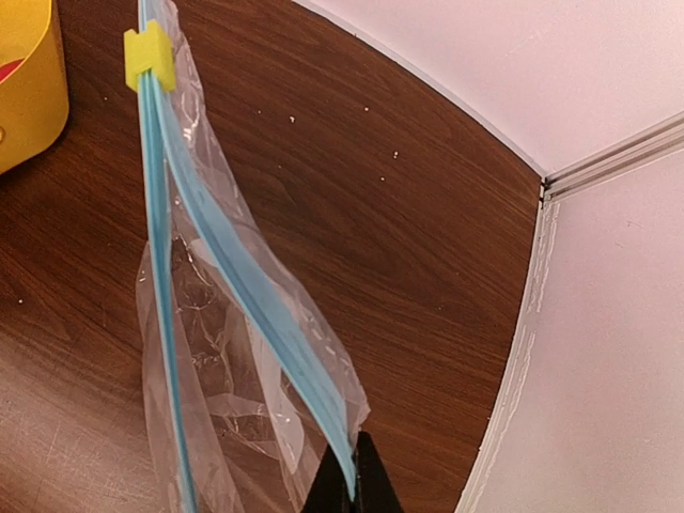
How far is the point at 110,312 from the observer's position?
0.764 ft

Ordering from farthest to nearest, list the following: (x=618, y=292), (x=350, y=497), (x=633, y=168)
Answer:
(x=633, y=168) > (x=618, y=292) > (x=350, y=497)

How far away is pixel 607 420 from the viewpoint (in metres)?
0.27

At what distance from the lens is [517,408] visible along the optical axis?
37.9 centimetres

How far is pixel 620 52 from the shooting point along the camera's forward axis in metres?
0.29

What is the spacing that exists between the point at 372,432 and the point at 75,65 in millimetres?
447

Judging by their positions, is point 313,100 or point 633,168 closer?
point 313,100

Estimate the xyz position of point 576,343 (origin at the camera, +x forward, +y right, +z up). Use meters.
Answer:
(0.357, 0.267, -0.104)

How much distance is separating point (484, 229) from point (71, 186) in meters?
0.42

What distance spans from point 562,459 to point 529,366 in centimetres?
12.8

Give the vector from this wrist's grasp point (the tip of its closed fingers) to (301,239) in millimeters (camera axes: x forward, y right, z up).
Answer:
(215, -40, 67)

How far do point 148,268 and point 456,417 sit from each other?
31.5 cm

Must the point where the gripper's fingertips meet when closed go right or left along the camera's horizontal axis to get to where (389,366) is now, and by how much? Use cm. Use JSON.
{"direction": "right", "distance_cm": 3.6}

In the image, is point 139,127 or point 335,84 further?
point 335,84

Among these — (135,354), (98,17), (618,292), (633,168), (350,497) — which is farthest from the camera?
(633,168)

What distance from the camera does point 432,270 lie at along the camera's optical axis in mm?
353

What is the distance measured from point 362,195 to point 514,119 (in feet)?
0.88

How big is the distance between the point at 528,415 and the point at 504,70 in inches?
16.45

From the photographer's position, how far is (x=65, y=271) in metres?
0.22

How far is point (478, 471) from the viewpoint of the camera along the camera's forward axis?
328mm

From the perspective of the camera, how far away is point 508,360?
373 mm

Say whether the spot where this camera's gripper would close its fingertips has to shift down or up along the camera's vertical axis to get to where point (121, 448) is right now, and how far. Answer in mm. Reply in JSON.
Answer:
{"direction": "down", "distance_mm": 93}

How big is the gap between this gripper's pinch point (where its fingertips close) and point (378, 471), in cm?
2.3

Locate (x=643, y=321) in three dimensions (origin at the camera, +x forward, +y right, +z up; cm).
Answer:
(28.9, 31.2, -7.0)

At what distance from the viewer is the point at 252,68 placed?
32.4 centimetres

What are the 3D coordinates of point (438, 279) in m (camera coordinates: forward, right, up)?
(0.354, 0.091, -0.025)

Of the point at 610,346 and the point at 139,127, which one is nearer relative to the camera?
the point at 139,127
